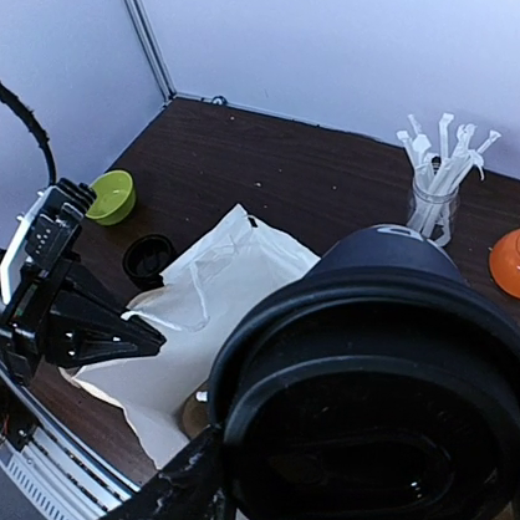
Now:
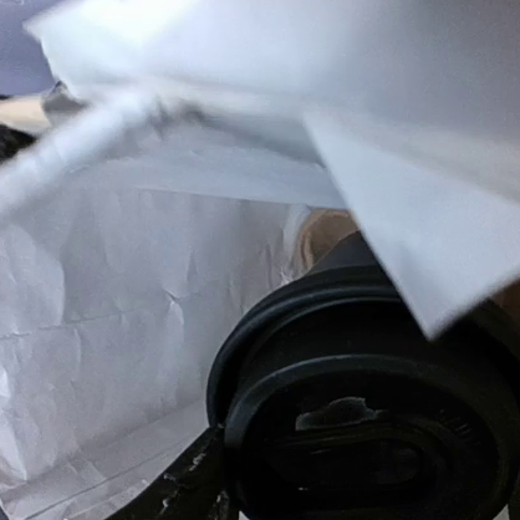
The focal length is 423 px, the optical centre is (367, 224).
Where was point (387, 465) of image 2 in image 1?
moved
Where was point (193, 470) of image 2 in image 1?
on the gripper
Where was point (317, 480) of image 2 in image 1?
moved
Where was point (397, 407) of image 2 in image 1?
moved
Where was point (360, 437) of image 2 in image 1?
moved
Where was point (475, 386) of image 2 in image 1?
on the gripper
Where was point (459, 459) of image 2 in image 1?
moved
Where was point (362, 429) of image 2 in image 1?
moved
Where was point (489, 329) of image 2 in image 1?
on the gripper
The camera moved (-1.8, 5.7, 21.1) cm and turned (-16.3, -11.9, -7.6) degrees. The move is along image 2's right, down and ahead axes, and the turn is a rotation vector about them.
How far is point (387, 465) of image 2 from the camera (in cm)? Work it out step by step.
Match in image 1: it moved, so can't triangulate
Estimated depth ≈ 8.3 cm
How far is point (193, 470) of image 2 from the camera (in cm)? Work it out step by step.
Match in image 1: it moves with the camera, so can't triangulate
Estimated depth ≈ 6.9 cm
